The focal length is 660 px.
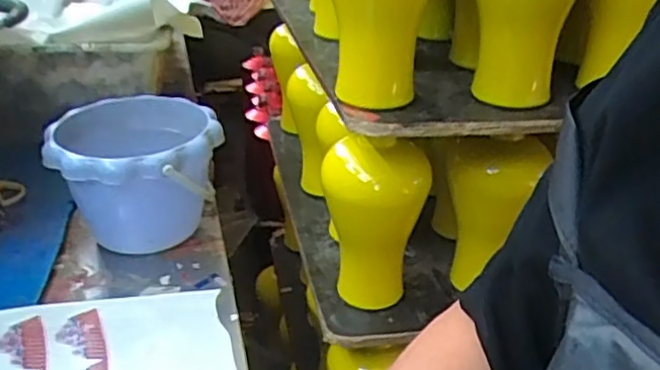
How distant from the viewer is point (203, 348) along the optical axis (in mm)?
505

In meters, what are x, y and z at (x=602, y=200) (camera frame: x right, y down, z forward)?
(0.093, 0.005, 0.225)

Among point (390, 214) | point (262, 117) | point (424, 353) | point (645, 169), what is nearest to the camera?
point (645, 169)

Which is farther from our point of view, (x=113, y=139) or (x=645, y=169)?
(x=113, y=139)

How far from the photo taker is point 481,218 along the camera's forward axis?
2.114 feet

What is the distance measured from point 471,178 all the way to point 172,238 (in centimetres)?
29.0

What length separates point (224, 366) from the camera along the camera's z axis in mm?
487

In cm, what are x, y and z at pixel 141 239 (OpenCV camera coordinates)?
(-17.6, 5.0, 61.5)

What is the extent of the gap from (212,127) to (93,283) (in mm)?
172

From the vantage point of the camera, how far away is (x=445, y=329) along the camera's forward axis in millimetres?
358

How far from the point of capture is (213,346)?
50.4 cm

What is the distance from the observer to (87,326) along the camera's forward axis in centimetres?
52.7

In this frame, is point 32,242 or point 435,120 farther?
point 32,242

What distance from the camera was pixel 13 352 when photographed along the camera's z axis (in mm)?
504

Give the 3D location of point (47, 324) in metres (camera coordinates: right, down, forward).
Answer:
(-0.227, 0.112, 0.531)

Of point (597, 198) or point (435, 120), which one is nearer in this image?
point (597, 198)

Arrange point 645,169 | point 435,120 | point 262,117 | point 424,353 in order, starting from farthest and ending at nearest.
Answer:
point 262,117 > point 435,120 > point 424,353 > point 645,169

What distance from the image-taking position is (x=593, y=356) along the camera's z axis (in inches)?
8.35

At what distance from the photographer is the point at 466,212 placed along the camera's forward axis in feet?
2.15

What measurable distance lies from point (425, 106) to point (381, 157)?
0.229 feet

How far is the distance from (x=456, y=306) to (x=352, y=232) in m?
0.23

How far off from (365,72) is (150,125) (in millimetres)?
229

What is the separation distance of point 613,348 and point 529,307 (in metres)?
0.09
